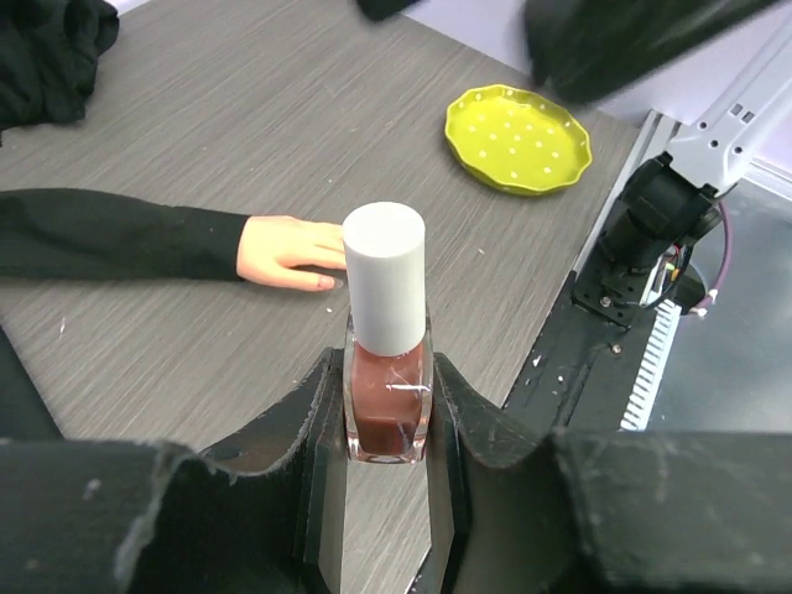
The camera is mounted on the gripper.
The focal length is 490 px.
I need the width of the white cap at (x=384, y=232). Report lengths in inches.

0.6 in

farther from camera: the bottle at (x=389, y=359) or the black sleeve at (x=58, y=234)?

the black sleeve

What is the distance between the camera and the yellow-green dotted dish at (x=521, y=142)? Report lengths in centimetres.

63.9 cm

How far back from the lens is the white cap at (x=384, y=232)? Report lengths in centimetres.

8.7 cm

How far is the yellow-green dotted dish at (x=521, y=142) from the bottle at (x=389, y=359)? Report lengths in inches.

23.6 in

